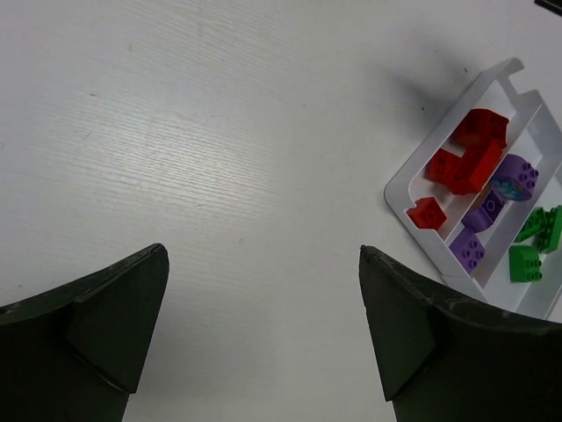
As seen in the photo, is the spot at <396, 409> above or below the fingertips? below
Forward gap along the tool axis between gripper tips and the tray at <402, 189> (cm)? 16.6
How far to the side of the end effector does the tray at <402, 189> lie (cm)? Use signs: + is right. +13.7
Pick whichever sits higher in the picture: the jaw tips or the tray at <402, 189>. the tray at <402, 189>
